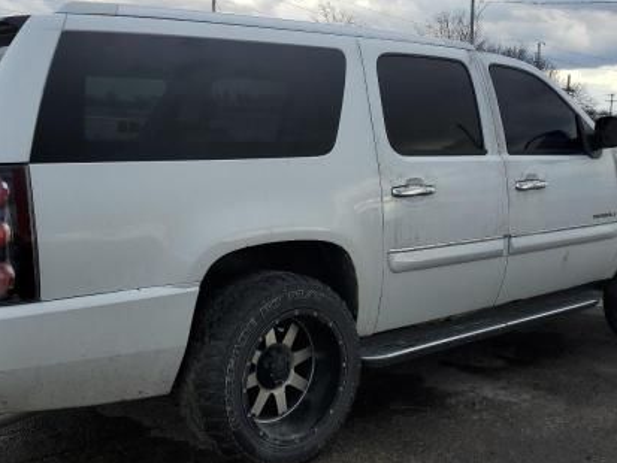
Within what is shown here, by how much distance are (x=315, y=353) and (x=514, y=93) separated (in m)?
2.08

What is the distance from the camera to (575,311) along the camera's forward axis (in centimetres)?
491

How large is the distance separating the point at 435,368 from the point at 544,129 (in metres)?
1.64

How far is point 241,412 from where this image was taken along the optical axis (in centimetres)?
325

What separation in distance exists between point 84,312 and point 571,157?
326 centimetres

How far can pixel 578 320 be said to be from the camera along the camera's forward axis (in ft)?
21.3

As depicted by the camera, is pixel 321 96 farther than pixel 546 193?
No

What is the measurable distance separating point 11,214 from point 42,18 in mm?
778

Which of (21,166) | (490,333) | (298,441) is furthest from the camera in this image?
(490,333)

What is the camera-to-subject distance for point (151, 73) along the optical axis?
310 cm

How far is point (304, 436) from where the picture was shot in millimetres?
3533

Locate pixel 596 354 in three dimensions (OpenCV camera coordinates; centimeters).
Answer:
(198, 85, 548)

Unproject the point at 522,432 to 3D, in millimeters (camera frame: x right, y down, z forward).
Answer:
(1081, 1018, 4025)

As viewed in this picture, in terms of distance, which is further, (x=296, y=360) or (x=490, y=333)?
(x=490, y=333)

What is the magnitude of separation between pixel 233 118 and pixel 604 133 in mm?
2714

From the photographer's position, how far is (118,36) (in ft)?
10.00

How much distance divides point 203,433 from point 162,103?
1362 millimetres

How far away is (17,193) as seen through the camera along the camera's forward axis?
271 cm

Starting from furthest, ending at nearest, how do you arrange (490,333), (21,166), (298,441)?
(490,333) > (298,441) > (21,166)

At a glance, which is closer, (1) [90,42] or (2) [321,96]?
(1) [90,42]

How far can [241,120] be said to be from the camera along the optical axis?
3.35m

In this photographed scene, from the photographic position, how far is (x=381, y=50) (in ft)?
13.0

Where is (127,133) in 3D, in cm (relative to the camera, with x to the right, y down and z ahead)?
(-69, -37, 298)
